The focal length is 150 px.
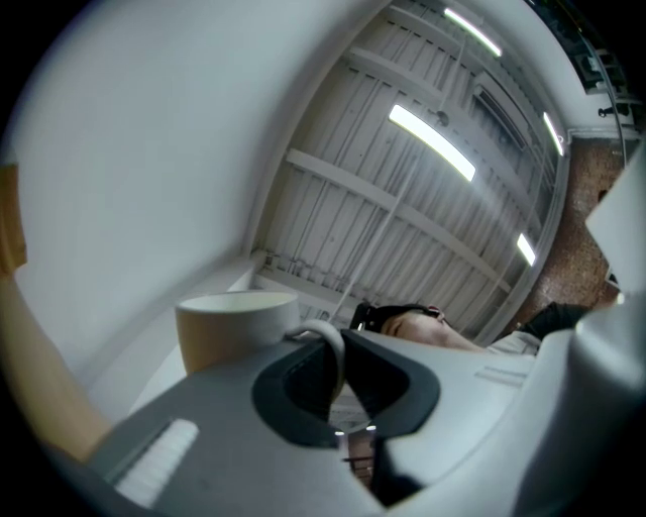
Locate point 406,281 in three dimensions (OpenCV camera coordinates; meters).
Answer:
(1.183, 0.399, 2.246)

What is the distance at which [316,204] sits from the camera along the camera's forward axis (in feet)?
6.025

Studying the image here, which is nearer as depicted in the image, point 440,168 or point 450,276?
point 440,168

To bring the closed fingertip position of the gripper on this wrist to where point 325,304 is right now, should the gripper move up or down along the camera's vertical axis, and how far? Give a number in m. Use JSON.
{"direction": "down", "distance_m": 0.609}

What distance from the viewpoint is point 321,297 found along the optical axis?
2014 millimetres

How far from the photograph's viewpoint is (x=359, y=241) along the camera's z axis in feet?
6.612

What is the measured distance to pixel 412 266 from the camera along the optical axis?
215.6cm

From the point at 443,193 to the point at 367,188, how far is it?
124.9 centimetres

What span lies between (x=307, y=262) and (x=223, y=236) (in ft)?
3.776

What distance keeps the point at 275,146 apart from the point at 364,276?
197.3cm

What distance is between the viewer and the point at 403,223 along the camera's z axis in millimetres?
1937

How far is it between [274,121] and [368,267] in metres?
2.039

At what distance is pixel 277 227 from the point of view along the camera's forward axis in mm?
1929

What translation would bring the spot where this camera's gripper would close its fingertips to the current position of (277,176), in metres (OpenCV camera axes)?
(-0.575, -0.888, 1.316)

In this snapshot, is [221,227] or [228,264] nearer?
[221,227]

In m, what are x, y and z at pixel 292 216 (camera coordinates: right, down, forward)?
(-0.504, -0.509, 1.882)

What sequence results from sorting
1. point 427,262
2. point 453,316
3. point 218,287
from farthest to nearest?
point 453,316 → point 427,262 → point 218,287

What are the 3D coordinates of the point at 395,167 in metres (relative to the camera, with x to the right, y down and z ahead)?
(0.806, -1.129, 1.682)

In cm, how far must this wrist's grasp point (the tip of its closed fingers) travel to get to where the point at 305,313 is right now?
254.3

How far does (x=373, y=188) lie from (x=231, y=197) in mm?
1371

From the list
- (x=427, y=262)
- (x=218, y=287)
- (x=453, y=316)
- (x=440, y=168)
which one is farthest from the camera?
(x=453, y=316)

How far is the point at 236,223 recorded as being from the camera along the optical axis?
1.319 meters

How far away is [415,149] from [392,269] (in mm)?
1691

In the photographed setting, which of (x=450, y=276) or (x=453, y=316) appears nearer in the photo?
(x=450, y=276)

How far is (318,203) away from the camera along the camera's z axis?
1.832 m

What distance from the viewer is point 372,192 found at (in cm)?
153.1

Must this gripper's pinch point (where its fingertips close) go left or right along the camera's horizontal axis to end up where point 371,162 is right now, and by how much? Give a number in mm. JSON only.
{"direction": "right", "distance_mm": 490}
